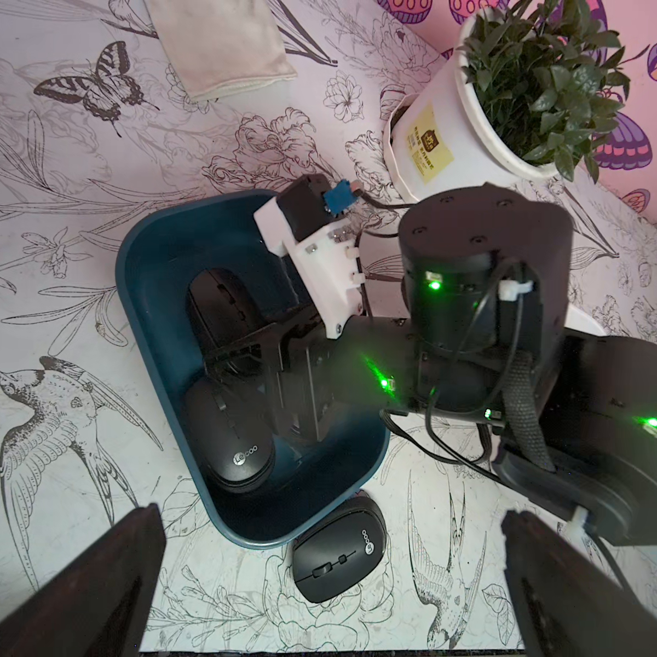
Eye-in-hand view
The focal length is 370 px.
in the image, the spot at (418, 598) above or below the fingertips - below
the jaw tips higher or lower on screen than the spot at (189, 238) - lower
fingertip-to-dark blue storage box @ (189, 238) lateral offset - left 13 centimeters
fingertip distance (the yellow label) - 39 centimeters
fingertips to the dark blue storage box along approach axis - 26 centimeters
